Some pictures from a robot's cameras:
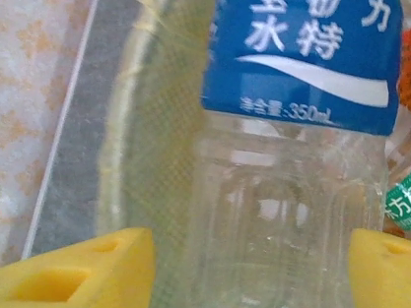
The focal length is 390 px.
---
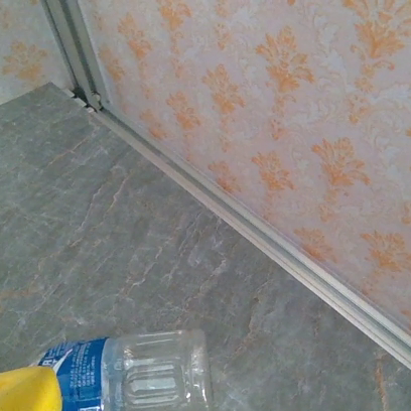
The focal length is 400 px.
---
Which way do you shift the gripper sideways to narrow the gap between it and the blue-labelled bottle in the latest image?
left
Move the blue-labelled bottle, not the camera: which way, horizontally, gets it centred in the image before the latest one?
left
